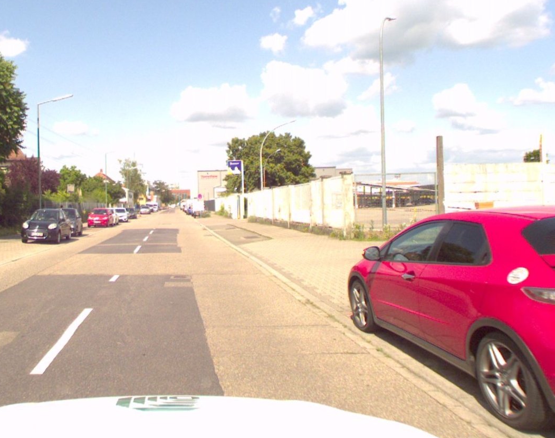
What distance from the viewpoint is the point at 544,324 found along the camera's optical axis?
368cm

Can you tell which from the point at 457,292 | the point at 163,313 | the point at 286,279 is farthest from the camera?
the point at 286,279

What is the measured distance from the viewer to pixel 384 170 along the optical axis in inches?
777

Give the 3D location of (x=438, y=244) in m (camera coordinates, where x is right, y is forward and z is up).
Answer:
(1.32, 4.99, -0.21)

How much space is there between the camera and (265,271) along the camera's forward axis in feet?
38.4

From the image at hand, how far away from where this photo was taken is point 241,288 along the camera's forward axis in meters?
9.39

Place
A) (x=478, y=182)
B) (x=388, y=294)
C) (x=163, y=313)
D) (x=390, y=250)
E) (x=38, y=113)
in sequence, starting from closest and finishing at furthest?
(x=388, y=294) → (x=390, y=250) → (x=163, y=313) → (x=478, y=182) → (x=38, y=113)

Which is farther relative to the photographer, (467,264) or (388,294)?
(388,294)

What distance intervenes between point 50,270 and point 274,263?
5.49 meters

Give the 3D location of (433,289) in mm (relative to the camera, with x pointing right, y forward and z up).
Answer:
(1233, 4821, -581)

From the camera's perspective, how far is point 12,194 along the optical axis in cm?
2804

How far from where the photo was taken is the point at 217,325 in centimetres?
655

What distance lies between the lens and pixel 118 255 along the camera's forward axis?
1507cm

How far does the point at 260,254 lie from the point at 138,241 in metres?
7.55

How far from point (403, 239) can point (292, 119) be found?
3480 centimetres

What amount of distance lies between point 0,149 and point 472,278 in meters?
28.5

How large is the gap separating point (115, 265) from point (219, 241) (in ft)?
31.4

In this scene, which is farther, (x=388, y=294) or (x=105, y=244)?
(x=105, y=244)

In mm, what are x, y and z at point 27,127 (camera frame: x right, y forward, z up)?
(-15272, 28527, 5517)

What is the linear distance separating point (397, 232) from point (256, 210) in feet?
110

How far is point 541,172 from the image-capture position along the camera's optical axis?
1950 centimetres

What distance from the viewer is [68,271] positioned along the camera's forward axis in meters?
11.3

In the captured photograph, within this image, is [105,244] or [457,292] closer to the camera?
[457,292]
